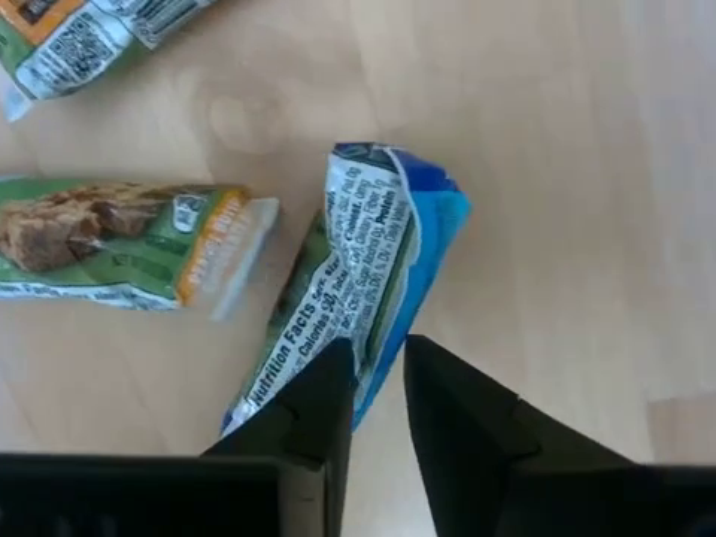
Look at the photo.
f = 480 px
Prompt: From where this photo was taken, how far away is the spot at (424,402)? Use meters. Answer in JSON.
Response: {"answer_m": 0.085}

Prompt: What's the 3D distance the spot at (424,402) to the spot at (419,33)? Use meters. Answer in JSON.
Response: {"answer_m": 0.084}

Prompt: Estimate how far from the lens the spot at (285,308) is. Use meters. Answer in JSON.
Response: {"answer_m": 0.118}

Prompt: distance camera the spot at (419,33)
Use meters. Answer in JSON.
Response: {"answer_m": 0.114}

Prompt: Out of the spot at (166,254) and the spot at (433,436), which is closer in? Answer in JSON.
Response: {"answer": "spot at (433,436)"}

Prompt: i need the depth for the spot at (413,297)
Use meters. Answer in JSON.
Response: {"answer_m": 0.095}

